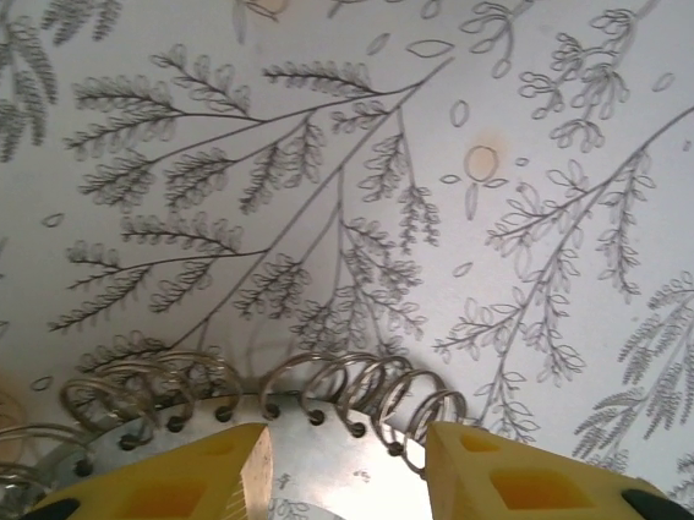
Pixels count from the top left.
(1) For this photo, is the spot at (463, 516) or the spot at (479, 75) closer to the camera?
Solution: The spot at (463, 516).
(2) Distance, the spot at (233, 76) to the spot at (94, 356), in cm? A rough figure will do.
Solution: 7 centimetres.
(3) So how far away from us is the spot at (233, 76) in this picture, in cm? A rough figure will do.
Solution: 11 centimetres.
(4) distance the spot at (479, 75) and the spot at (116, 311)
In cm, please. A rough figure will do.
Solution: 11 centimetres.
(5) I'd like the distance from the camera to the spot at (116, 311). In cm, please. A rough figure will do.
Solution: 11 centimetres.
